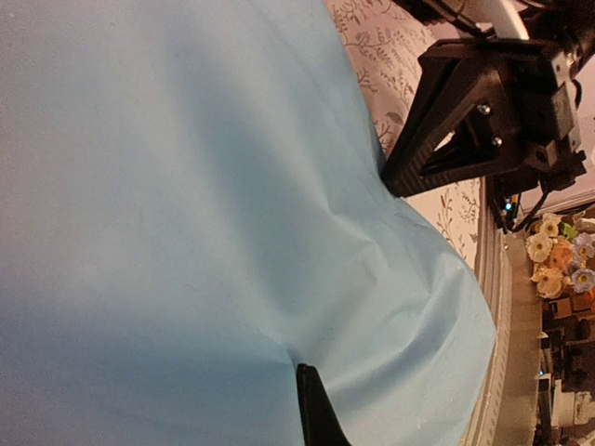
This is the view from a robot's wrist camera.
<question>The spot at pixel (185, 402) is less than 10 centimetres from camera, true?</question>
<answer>yes</answer>
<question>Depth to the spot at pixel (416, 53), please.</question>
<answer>about 32.5 centimetres</answer>
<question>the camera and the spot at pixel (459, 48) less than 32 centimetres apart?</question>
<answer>yes</answer>
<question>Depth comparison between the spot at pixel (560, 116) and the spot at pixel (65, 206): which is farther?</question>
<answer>the spot at pixel (560, 116)</answer>
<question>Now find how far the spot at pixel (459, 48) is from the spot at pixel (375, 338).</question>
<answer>about 15.6 centimetres</answer>
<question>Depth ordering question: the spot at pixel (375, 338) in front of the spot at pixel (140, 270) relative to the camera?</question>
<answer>no</answer>
